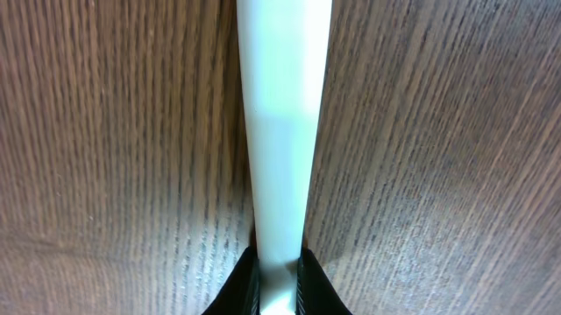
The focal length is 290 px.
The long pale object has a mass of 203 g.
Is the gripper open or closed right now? The gripper looks nearly closed, with its black tips on either side of the pale object.
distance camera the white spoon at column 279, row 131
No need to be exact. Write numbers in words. Seventy-four millimetres
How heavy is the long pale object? 203 g
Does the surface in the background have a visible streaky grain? Yes, it does.
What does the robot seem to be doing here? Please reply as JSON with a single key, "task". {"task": "grasping a long, pale, handle-like object"}
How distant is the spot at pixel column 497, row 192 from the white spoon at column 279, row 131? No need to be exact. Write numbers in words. Sixty-eight millimetres
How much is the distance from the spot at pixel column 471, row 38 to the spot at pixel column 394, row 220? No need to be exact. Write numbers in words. Fifty-four millimetres
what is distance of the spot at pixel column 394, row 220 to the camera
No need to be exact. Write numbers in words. Eighty-eight millimetres
